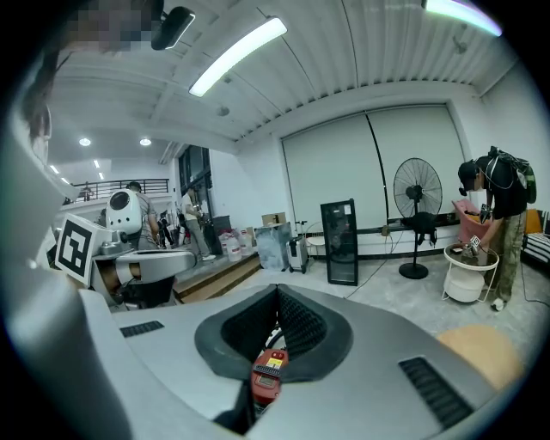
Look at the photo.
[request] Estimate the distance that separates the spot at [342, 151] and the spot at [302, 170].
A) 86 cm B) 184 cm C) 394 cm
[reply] A
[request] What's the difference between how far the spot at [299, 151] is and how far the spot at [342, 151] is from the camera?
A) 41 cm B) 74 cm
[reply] A
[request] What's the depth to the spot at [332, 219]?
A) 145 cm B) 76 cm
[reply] A
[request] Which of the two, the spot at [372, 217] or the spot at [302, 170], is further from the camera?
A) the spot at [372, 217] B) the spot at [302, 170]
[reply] B
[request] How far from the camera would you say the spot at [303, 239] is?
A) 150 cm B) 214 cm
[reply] B
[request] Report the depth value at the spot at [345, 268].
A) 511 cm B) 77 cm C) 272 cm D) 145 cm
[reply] D
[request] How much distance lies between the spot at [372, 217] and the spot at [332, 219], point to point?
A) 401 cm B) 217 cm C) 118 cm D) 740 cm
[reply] C
